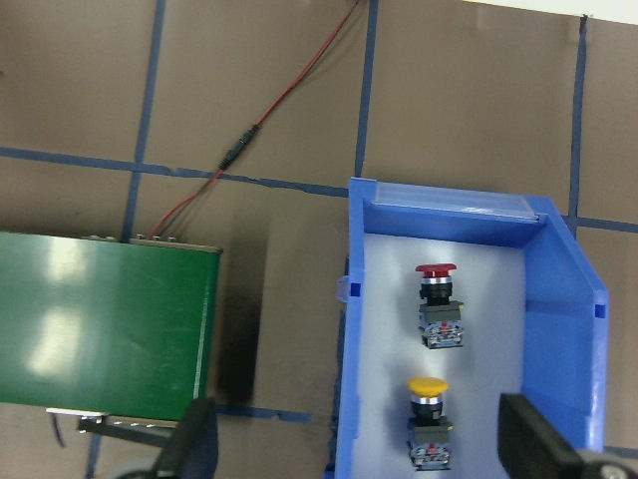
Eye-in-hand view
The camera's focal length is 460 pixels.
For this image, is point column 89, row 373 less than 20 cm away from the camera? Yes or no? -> no
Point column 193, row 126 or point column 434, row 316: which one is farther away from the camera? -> point column 193, row 126
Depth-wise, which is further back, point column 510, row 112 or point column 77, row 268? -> point column 510, row 112
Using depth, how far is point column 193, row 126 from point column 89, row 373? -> 26.9 cm
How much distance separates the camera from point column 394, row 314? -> 46.3 cm
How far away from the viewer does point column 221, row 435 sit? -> 47.3 cm
